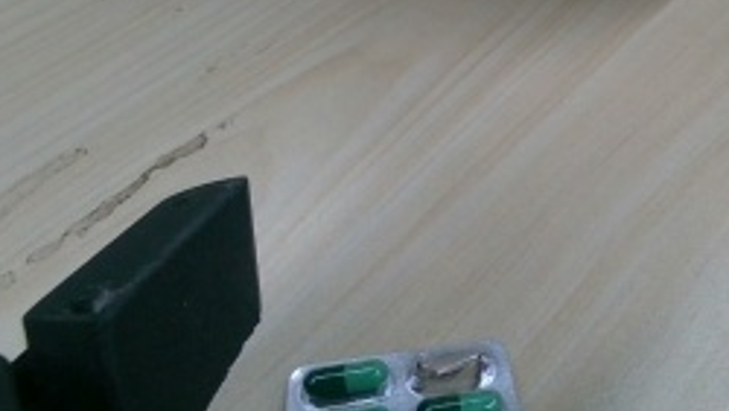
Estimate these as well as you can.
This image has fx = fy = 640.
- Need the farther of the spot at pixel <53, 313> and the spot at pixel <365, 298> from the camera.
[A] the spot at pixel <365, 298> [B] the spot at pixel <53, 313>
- A
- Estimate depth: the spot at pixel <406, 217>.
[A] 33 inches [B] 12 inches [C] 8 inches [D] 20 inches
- C
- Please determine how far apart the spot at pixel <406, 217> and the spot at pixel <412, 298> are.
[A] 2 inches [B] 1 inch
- B
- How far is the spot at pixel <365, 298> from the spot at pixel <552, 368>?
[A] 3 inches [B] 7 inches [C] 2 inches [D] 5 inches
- C
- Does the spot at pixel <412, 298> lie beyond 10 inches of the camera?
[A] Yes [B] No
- B
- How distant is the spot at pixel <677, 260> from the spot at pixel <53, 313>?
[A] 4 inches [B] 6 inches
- B
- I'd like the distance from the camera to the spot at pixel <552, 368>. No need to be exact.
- 7 inches
